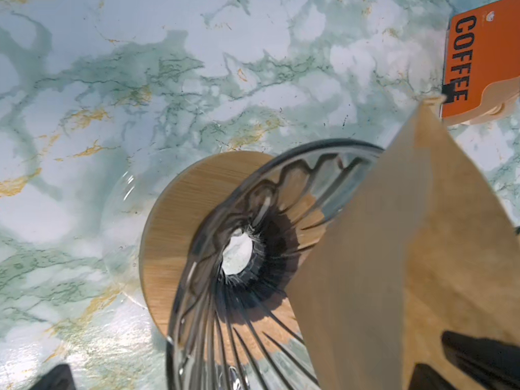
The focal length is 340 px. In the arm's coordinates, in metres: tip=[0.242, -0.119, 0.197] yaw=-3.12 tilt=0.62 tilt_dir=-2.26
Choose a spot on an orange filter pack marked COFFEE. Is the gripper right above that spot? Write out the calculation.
Orange filter pack marked COFFEE: at (509, 35)
Going straight down, the gripper lands at: (173, 303)
Gap right in the image: about 0.353 m
Gap up in the image: about 0.184 m
Image right, in the arm's axes = (cos(yaw), sin(yaw)) = (cos(-3.12), sin(-3.12)) = (-1.000, -0.022)
Image up, in the arm's axes = (-sin(yaw), cos(yaw)) = (0.022, -1.000)
Move = gap right * image right + gap up * image up = 0.353 * (-1.000, -0.022) + 0.184 * (0.022, -1.000) = (-0.349, -0.192) m
Target = tip + move = (0.242, -0.119) + (-0.349, -0.192) = (-0.107, -0.311) m
Length of the move = sqrt((-0.349)^2 + (-0.192)^2) = 0.398 m
Lined up (within 0.02 m)? 0.398 >= 0.02, so no
